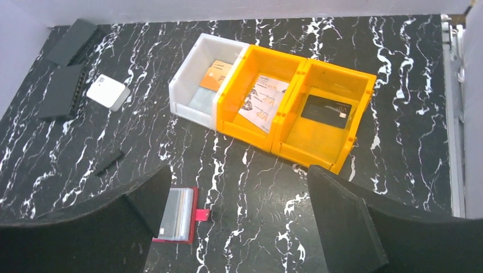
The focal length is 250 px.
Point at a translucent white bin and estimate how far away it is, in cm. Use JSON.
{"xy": [193, 100], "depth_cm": 57.1}
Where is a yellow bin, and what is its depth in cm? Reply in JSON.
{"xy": [311, 142], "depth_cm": 46.8}
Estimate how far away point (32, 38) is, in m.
0.811
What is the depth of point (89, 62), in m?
0.713
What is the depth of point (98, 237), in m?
0.082
